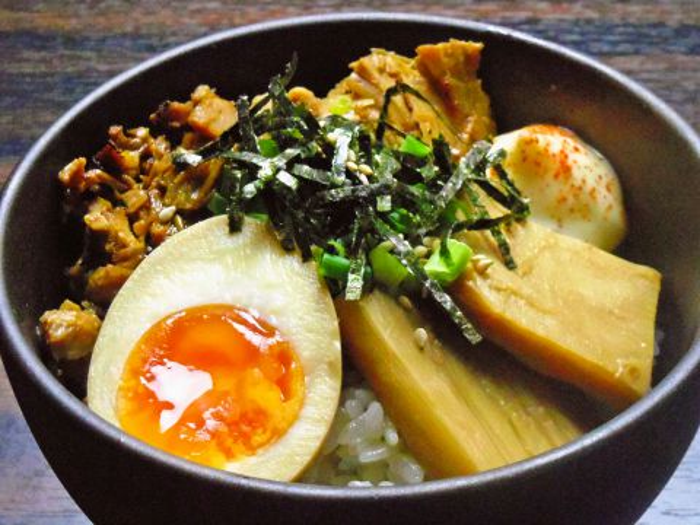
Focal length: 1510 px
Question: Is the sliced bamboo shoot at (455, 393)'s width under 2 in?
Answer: Yes.

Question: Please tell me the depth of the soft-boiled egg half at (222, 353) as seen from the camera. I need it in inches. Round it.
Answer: About 11 in from the camera.

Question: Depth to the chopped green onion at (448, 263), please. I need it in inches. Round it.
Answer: Estimated at 11 in.

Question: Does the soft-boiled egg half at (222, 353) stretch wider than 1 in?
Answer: Yes.

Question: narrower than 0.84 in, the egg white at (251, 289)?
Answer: No.

